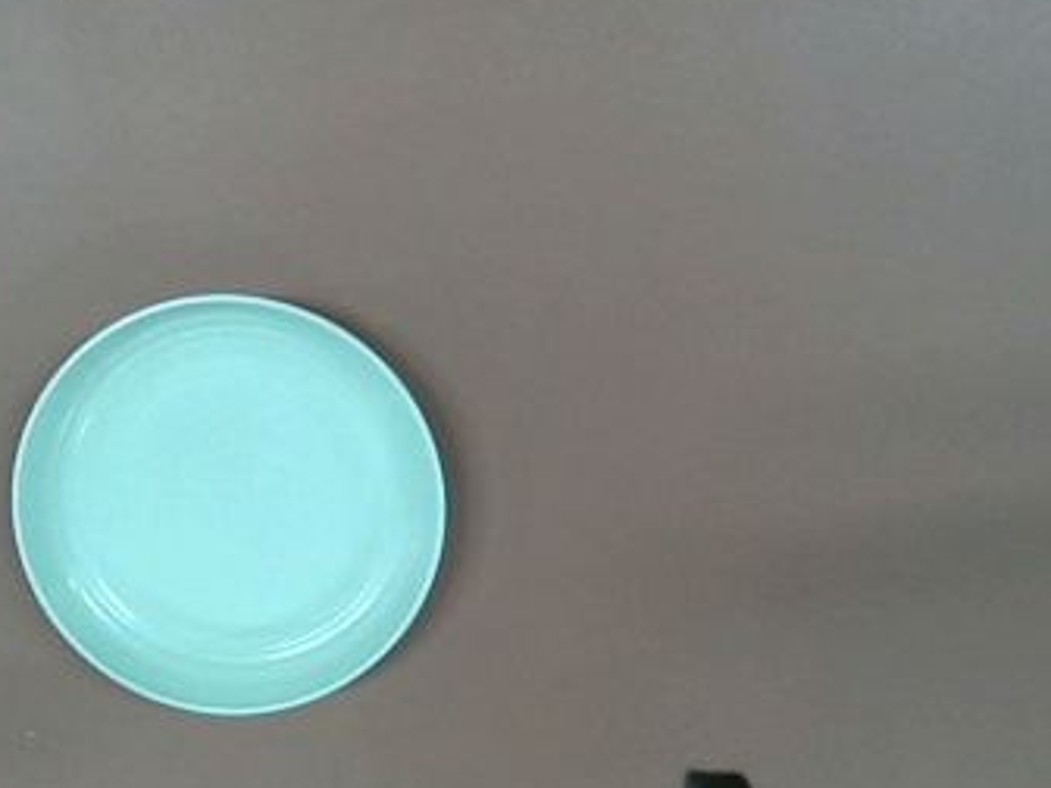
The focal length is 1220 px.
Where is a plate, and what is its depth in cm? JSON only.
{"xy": [226, 470], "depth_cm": 57.3}
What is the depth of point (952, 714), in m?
0.589
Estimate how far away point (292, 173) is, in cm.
55.6
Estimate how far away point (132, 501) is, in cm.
57.4
